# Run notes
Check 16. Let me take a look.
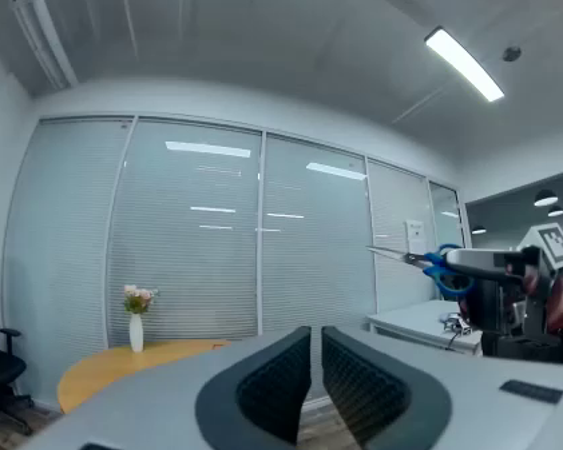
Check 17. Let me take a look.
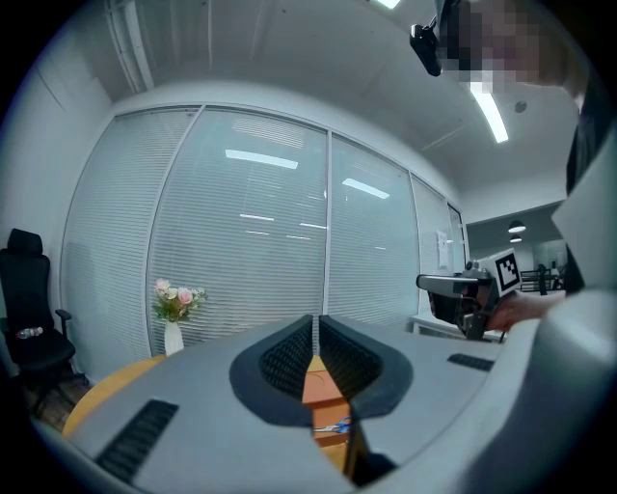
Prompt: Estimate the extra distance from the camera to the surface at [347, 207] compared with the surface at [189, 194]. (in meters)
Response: 0.3 m

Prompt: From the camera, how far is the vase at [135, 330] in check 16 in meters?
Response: 0.9 m

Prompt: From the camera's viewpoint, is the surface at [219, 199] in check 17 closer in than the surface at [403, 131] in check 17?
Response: Yes

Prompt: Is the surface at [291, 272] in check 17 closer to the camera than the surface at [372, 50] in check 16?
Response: Yes

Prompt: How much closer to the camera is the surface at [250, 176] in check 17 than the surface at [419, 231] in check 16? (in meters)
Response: 1.2 m

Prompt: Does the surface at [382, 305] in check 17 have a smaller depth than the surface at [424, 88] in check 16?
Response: Yes

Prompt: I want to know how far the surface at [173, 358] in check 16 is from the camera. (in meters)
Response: 0.9 m

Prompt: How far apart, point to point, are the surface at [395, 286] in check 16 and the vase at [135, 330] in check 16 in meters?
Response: 2.1 m

